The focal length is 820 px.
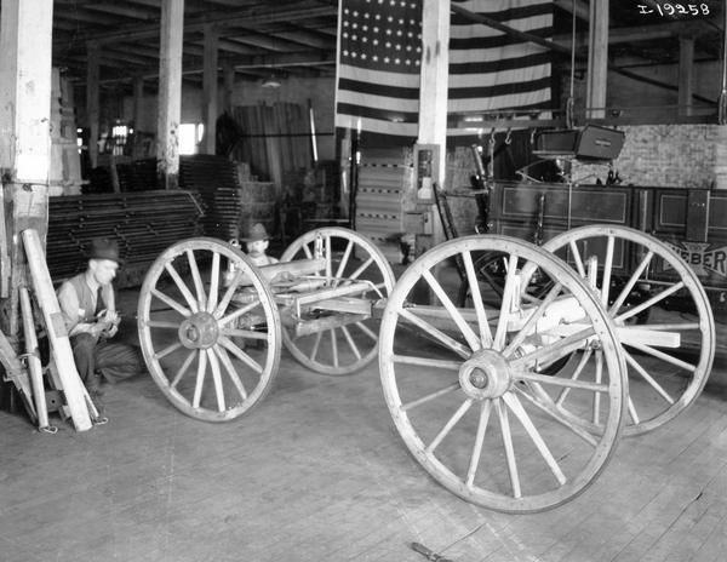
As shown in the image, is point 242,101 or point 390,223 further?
point 242,101

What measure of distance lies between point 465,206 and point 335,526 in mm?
13232

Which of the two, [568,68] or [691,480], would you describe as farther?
[568,68]

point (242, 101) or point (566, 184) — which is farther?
point (242, 101)

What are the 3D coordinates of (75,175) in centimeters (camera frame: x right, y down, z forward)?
(-403, -148, 1152)

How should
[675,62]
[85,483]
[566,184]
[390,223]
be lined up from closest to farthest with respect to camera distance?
[85,483]
[566,184]
[390,223]
[675,62]

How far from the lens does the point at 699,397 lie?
5.90 meters

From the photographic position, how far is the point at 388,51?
28.4 feet

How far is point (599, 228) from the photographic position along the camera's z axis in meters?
5.00

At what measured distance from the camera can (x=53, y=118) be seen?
1103cm

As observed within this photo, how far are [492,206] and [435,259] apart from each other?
404cm

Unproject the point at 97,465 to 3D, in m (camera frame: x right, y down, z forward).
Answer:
(-1.39, 0.96, 4.29)

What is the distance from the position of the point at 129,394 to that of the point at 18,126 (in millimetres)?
1918

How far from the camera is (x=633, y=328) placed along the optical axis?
425 centimetres

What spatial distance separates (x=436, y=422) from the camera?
17.1 ft

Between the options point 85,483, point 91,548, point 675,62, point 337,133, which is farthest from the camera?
point 675,62

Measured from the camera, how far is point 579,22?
1555 centimetres

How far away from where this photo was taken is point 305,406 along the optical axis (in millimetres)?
5508

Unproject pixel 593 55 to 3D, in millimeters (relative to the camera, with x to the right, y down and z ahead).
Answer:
(3308, -3256, 11867)

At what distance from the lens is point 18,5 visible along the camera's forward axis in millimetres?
5078

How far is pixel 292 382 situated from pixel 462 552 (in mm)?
2918

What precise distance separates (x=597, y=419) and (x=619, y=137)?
3.81 meters

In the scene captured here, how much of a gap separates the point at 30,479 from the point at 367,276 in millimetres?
8191
